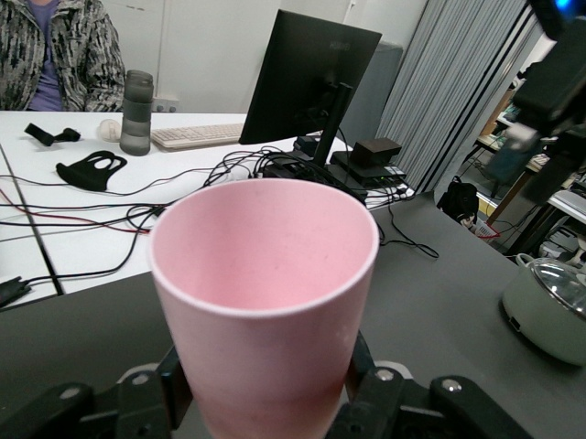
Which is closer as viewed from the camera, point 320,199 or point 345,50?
point 320,199

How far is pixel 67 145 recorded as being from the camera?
3.008 feet

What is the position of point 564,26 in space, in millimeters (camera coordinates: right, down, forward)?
(222, -163, 292)

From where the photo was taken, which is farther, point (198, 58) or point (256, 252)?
point (198, 58)

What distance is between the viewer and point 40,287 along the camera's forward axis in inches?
22.76

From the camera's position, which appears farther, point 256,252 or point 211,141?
point 211,141

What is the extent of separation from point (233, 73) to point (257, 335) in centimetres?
270.1

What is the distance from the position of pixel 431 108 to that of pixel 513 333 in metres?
0.869

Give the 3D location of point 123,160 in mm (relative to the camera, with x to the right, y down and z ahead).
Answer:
(-460, -167, 940)

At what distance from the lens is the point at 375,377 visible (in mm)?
113

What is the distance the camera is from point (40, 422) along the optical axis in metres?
0.092

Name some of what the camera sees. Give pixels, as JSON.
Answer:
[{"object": "cup", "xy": [266, 303]}]

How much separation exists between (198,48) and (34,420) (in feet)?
8.271

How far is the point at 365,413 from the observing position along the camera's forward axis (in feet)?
0.291

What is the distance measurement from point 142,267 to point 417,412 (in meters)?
0.666

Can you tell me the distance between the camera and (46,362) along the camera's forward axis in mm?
488

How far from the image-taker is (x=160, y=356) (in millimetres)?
546

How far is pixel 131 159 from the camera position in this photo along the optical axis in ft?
3.155
